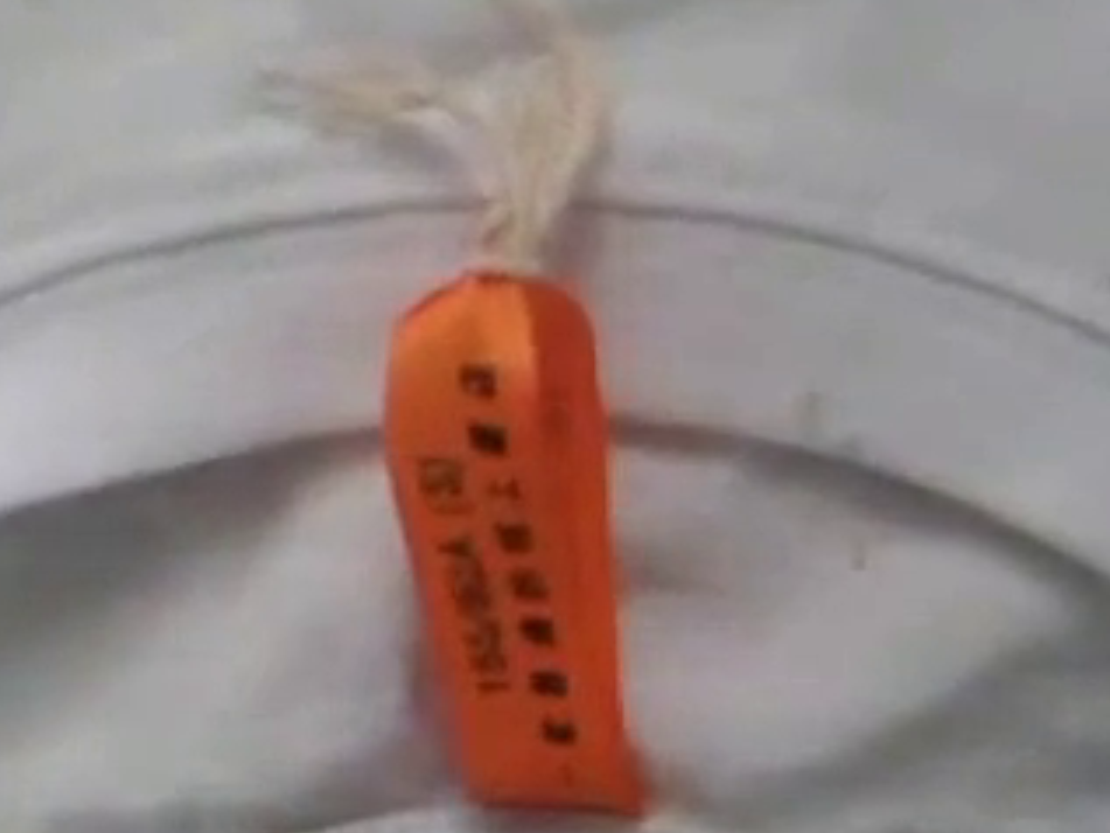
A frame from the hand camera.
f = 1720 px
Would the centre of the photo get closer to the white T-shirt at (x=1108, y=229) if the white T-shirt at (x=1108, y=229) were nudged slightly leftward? Yes
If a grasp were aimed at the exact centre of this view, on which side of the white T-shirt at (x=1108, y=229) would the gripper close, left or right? Left
